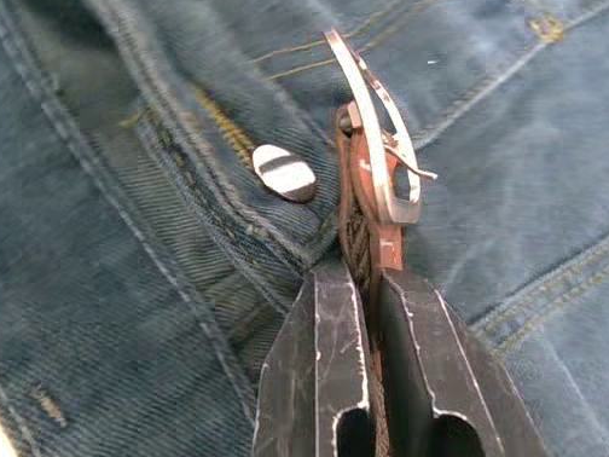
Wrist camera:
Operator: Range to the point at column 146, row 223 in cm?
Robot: That's 10.4 centimetres.
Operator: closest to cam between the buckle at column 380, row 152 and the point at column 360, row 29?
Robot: I'd say the buckle at column 380, row 152.
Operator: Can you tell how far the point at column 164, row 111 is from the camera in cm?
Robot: The camera is 10.7 centimetres from the point at column 164, row 111.
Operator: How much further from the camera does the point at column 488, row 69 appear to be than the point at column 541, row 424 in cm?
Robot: Around 2.8 centimetres, I think.
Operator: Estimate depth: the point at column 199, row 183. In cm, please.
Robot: Depth: 10.5 centimetres.
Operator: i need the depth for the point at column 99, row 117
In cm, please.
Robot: It's roughly 10.6 centimetres from the lens.
